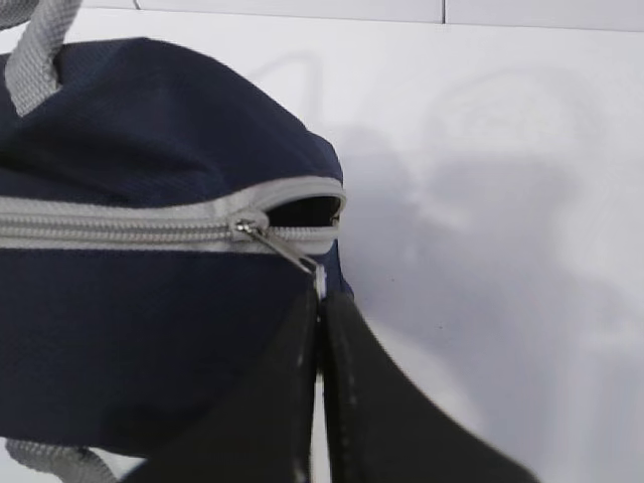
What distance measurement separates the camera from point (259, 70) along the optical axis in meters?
0.50

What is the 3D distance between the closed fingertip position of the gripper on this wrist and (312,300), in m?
0.01

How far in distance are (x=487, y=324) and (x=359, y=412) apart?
0.781 ft

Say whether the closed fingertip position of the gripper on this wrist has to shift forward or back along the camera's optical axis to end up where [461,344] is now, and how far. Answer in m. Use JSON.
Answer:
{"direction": "forward", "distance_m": 0.164}

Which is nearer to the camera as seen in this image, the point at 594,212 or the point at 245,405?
the point at 245,405

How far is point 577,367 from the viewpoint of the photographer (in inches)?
10.48

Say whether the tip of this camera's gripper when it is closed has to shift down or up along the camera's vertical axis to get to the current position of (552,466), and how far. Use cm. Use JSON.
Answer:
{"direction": "down", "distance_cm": 9.3}

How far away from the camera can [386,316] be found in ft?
1.00

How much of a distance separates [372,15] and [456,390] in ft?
1.26

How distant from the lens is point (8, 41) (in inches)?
25.06

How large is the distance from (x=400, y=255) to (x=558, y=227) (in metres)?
0.10

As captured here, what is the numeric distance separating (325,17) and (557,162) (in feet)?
0.96

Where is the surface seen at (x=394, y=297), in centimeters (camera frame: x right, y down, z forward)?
(4.5, 4.7, 31.1)

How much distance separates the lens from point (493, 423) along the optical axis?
25.8cm

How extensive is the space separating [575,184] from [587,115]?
0.07 m

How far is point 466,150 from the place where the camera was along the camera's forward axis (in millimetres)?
371

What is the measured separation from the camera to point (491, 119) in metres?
0.39

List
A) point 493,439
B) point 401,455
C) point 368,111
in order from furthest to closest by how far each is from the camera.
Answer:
point 368,111 → point 493,439 → point 401,455

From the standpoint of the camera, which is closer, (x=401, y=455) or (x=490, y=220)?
(x=401, y=455)

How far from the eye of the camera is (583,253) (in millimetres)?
304

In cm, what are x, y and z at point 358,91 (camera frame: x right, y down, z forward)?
(3.1, -11.7, 43.8)

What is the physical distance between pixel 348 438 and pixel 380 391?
0.53 inches

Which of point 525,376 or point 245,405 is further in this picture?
point 525,376

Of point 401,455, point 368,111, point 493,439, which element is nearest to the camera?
point 401,455

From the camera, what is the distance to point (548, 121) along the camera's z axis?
1.223ft

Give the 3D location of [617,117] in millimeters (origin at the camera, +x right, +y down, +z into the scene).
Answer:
(213, -77, 361)

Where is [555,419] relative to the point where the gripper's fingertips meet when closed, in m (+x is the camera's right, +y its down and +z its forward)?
(0.119, 0.074, 0.132)
